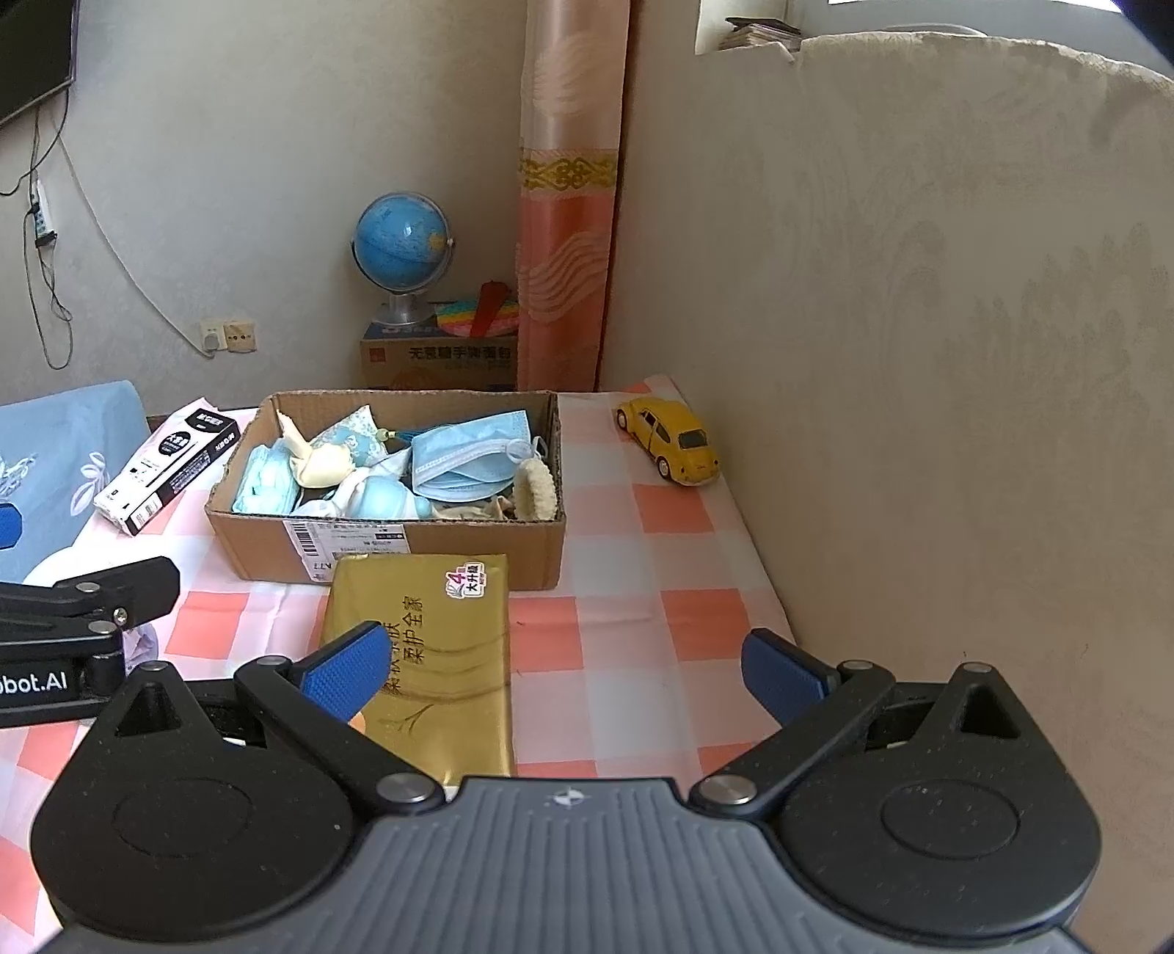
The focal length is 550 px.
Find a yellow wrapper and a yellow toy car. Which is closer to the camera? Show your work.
Yellow wrapper: pixel (442, 704), depth: about 22.0 cm
Yellow toy car: pixel (666, 428), depth: about 44.1 cm
Depths: 22.0 < 44.1
Closer: yellow wrapper
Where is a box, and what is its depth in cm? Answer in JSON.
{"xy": [266, 548], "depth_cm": 30.8}
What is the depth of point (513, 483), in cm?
34.1
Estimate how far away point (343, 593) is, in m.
0.262
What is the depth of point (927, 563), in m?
0.216
